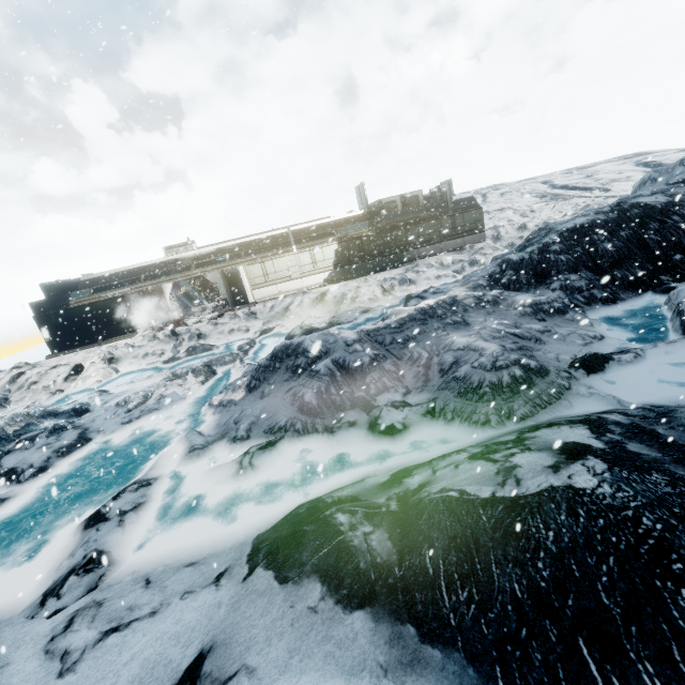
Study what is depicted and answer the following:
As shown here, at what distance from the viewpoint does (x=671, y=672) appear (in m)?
2.67

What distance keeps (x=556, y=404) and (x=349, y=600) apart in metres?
5.75

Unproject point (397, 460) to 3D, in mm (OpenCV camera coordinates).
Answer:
(1110, 2382, 6898)

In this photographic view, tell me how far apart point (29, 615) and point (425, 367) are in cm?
866

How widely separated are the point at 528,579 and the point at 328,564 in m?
2.26

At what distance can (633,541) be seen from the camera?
3.31m

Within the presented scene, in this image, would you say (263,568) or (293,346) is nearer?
(263,568)

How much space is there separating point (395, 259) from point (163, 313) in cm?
1723

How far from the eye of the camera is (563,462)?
166 inches

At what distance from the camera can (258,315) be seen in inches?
891

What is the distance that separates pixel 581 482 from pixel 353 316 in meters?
15.0

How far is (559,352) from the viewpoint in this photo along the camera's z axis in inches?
354

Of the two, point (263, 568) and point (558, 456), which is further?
point (263, 568)

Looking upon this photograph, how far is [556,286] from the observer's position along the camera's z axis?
1309 centimetres

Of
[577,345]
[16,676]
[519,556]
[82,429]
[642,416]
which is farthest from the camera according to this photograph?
[82,429]

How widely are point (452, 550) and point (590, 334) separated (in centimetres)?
853

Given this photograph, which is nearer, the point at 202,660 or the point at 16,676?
the point at 202,660

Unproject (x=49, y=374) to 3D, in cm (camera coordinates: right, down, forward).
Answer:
(-1609, 174, 1883)

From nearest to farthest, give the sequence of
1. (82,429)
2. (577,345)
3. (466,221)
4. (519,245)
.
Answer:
1. (577,345)
2. (82,429)
3. (519,245)
4. (466,221)

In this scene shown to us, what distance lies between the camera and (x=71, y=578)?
5.57m

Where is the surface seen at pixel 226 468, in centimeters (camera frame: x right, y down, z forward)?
(-266, 288, 786)

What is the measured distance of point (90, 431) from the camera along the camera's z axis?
11414mm

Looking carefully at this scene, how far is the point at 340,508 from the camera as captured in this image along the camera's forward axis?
5043 millimetres
